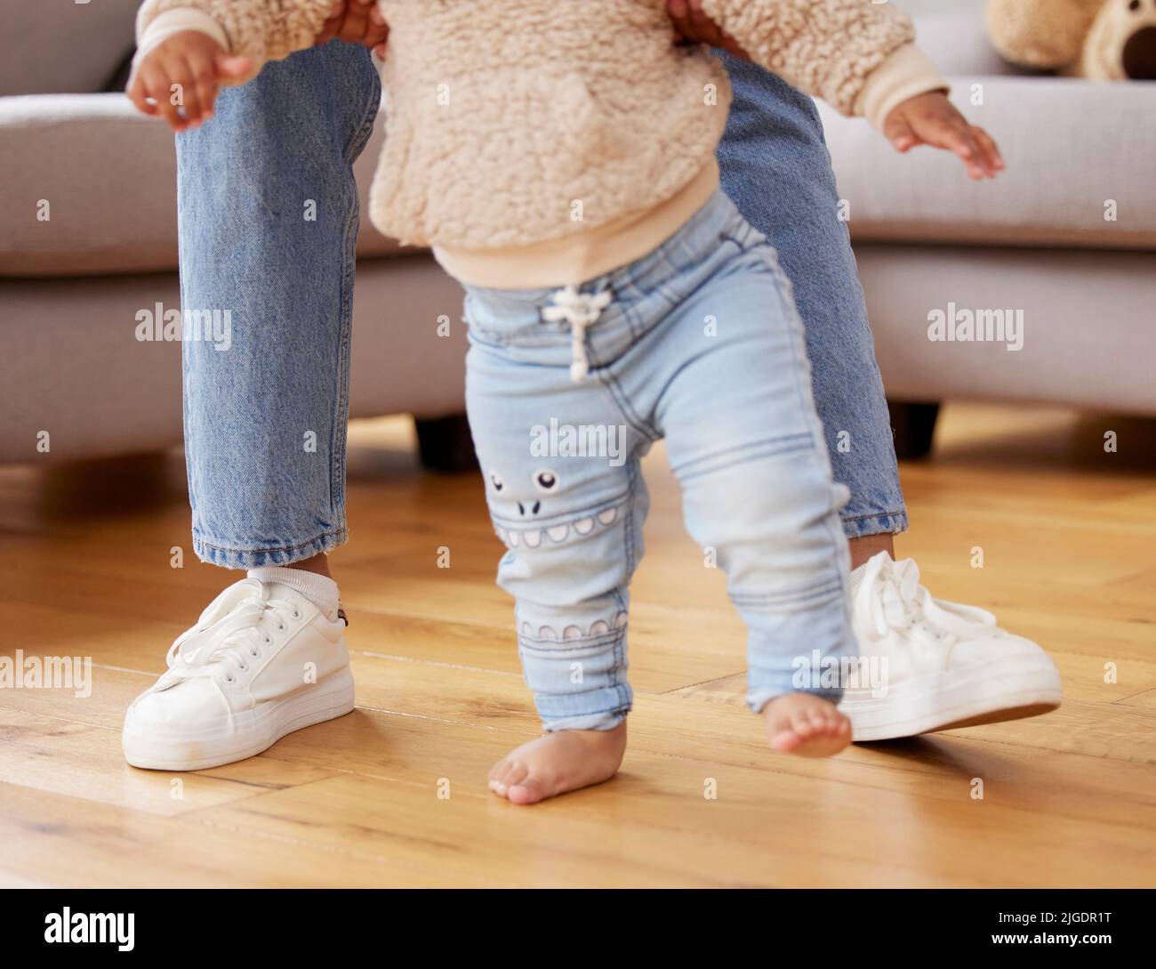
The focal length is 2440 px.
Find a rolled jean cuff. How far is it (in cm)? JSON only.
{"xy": [267, 553], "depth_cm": 211.4}
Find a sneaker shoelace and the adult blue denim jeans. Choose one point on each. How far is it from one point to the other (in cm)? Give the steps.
Sneaker shoelace: pixel (226, 640), depth ≈ 208.7 cm
Adult blue denim jeans: pixel (310, 296), depth ≈ 212.8 cm
Offset across the image ≈ 30.4 cm
Depth offset = 212.8 - 208.7 = 4.1 cm
Total distance = √(offset across the image² + depth offset²) = √(30.4² + 4.1²) = 30.7 cm
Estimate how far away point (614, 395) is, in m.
1.815
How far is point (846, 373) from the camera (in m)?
2.064
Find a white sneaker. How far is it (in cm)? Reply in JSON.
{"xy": [241, 680], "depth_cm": 205.0}
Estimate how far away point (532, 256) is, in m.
1.799
